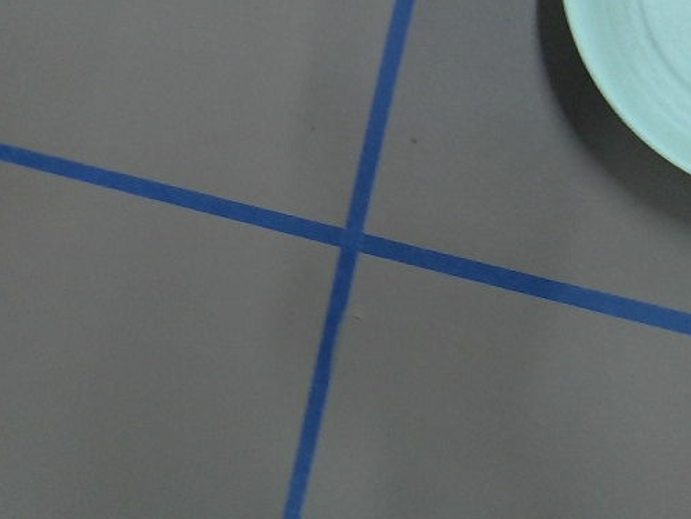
For this image, determine the depth of the spot at (x=311, y=331). Tell me briefly. -> Roughly 0.347m from the viewpoint.
I want to know how far the spot at (x=171, y=331) is from the camera. Tell me briefly. -> Maybe 0.364m.
Camera distance of the spot at (x=331, y=384)? Tell me briefly. -> About 0.345m.
which one closer to camera, the spot at (x=120, y=95) or the spot at (x=588, y=8)? Tell me briefly. -> The spot at (x=588, y=8) sits closer.
Next, the distance between the spot at (x=311, y=331) and the spot at (x=331, y=384). Tell me briefly. -> Around 0.030m.
Find the distance between the spot at (x=479, y=83) and the camera. Tell me briefly. -> 0.322m from the camera.
Camera distance of the spot at (x=31, y=233)? Tell me briefly. -> Roughly 0.381m.
